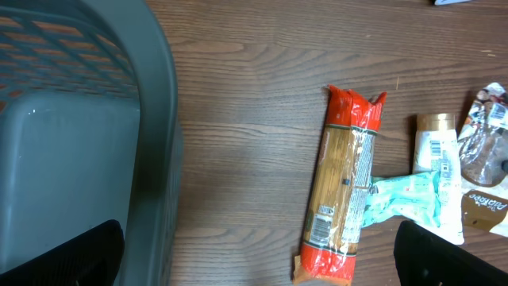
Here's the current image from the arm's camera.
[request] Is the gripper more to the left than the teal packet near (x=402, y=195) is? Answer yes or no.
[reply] yes
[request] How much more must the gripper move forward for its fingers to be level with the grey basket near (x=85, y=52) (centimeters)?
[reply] 13.5 cm
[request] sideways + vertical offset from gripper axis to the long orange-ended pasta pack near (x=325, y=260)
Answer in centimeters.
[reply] right: 10.4 cm, down: 24.7 cm
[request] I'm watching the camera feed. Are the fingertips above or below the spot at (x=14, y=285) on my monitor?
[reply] above
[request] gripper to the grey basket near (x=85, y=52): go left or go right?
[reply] left
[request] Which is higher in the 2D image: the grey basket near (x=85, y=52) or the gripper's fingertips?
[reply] the grey basket near (x=85, y=52)
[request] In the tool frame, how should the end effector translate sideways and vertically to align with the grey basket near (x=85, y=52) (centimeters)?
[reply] left: 12.9 cm, up: 4.9 cm
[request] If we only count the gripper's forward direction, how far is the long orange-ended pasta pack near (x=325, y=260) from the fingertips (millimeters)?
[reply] 192 mm
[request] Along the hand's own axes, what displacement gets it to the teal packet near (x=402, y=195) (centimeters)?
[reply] right: 22.4 cm, down: 16.9 cm, forward: 24.4 cm
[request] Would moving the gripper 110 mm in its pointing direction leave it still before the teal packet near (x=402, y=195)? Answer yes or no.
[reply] yes
